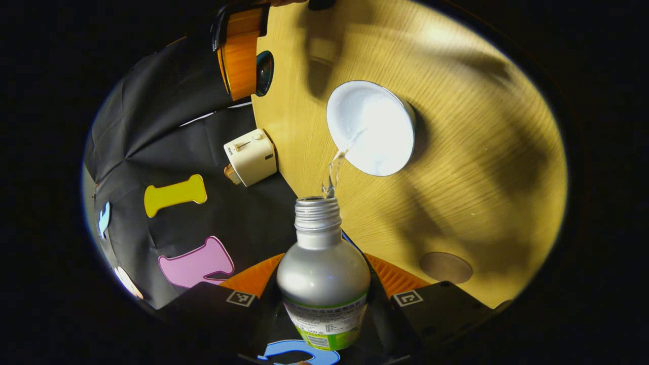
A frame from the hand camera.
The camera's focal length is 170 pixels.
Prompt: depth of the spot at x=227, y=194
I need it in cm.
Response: 39.4 centimeters

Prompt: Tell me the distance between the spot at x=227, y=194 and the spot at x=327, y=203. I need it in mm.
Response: 401 millimeters

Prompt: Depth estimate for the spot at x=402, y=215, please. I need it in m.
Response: 0.190 meters

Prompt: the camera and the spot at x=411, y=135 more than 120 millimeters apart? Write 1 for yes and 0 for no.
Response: 0

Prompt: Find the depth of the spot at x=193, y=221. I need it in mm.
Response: 303 millimeters

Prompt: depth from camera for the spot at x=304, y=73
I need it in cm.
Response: 19.0 centimeters

